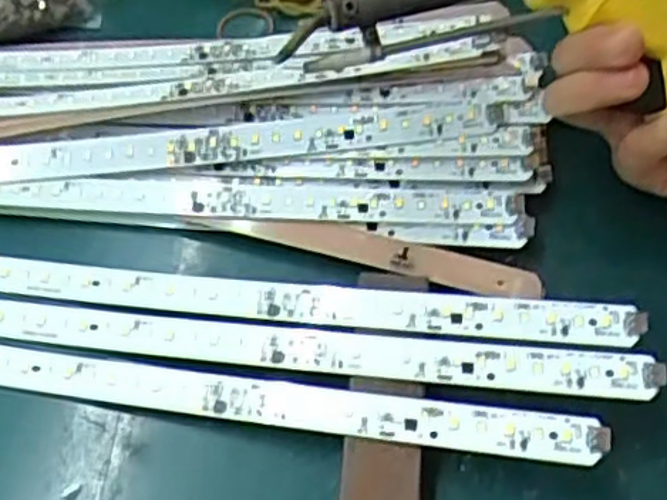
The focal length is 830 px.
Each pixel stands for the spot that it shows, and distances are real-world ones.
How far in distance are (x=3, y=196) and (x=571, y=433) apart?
0.896 ft

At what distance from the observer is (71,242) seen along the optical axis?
382 mm

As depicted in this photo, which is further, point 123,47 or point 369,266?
point 123,47

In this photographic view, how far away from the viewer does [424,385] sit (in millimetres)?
323

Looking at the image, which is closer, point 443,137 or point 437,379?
point 437,379

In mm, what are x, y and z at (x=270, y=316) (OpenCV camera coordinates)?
(-27, 28, 350)

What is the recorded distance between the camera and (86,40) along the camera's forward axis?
45.5cm

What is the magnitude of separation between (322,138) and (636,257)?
0.491 ft

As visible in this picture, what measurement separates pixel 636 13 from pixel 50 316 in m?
0.275

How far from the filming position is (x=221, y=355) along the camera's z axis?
0.342 m

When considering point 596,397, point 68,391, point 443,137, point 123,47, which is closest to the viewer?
point 596,397

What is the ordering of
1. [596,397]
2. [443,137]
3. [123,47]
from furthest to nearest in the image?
[123,47], [443,137], [596,397]

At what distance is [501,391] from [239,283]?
11.8 centimetres

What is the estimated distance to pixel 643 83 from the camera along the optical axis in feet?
1.053

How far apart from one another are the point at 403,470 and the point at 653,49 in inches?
7.56

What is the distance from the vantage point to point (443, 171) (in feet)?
1.241

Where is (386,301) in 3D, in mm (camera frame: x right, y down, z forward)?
(22, 21, 342)

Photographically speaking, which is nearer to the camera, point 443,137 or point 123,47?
point 443,137

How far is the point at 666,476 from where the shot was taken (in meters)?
0.324

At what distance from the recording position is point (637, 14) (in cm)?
33.1

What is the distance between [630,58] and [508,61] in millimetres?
101

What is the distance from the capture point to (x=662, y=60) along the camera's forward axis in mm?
337

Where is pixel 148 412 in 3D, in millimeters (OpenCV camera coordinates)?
(-76, 67, 336)
